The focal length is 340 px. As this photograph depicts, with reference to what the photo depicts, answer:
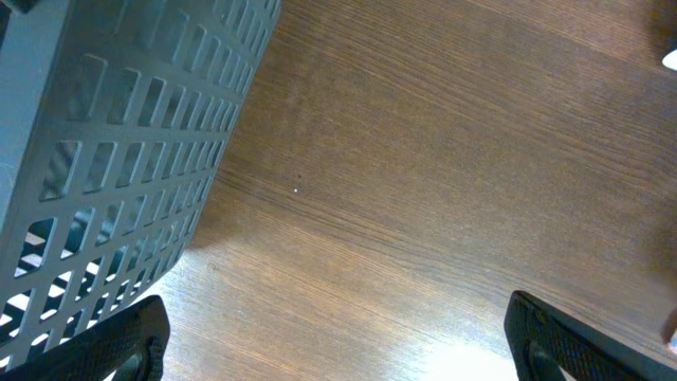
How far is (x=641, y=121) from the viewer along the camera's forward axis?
337 mm

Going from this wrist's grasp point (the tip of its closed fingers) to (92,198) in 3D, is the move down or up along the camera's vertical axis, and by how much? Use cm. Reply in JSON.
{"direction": "up", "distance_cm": 3.0}

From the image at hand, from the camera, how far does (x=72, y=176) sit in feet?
0.48

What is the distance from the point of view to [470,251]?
0.36 meters

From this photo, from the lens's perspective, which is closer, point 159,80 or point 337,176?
point 159,80

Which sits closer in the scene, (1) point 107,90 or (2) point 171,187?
(1) point 107,90

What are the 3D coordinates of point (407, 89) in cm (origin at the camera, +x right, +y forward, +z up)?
(7.0, 35.3, 10.5)

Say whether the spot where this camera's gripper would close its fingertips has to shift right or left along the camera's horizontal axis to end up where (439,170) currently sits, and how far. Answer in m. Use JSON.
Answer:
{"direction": "right", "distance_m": 0.105}

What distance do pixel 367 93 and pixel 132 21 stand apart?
0.25 m

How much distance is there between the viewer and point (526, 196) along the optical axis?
1.161ft

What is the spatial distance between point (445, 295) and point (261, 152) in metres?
0.25

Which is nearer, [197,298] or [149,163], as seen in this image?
[149,163]

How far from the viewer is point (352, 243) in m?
0.37

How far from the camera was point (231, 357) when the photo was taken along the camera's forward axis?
1.312ft

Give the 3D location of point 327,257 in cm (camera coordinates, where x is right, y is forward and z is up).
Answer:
(-1.4, 37.8, -7.2)

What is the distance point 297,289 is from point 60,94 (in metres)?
0.30

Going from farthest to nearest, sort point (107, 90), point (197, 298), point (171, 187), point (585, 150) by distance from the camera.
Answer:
point (197, 298) > point (585, 150) > point (171, 187) > point (107, 90)

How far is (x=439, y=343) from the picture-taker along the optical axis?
377mm

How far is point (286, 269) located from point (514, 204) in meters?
0.25

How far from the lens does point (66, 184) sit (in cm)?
14.6

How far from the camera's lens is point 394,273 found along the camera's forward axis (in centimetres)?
37.3

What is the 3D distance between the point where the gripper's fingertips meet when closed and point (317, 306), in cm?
30.5

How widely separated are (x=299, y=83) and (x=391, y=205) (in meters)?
0.16

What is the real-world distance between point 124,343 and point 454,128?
33.7 cm

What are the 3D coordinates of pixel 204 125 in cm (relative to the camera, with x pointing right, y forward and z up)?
(-10.7, 27.1, 5.3)

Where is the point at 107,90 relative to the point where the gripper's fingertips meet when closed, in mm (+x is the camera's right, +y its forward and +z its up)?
(-98, 49, 77)

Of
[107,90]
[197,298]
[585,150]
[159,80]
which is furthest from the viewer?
[197,298]
